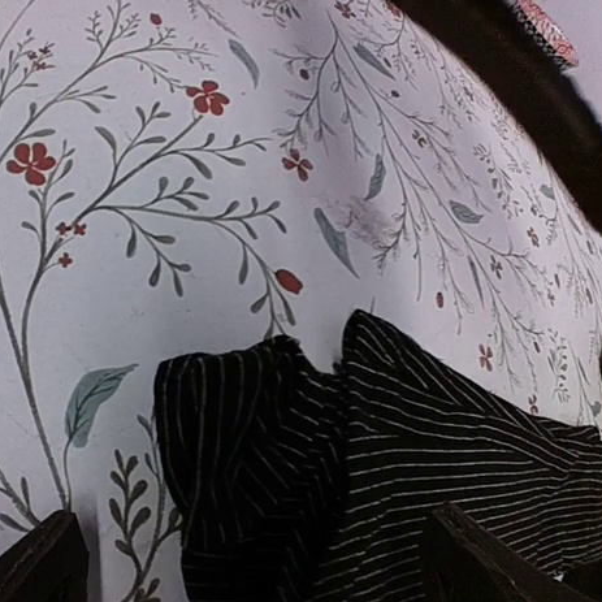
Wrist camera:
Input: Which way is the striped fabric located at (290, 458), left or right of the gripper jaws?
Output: Right
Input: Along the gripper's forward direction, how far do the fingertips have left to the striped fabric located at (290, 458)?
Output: 1.0 inches
